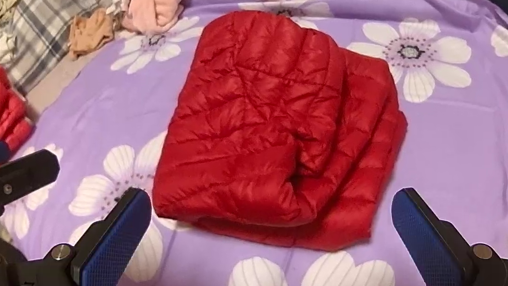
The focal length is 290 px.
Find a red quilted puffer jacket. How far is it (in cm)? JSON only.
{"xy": [280, 123], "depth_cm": 25.7}
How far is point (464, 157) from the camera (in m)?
0.288
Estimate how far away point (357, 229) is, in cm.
23.6
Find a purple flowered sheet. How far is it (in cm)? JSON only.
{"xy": [485, 142], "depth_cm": 29.2}
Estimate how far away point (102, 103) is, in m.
0.510
